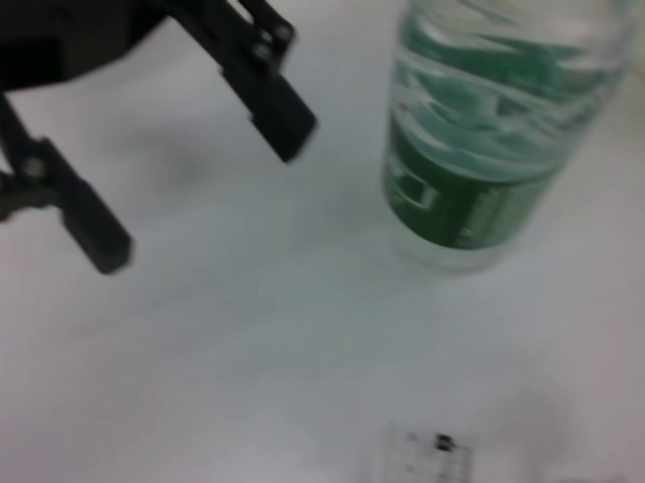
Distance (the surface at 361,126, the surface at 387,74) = 31 millimeters
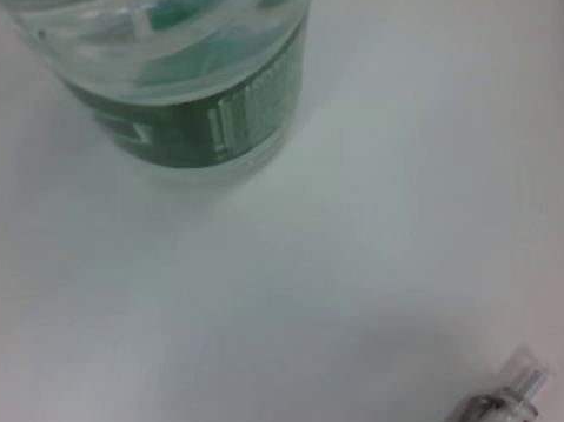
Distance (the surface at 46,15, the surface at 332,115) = 118 millimeters
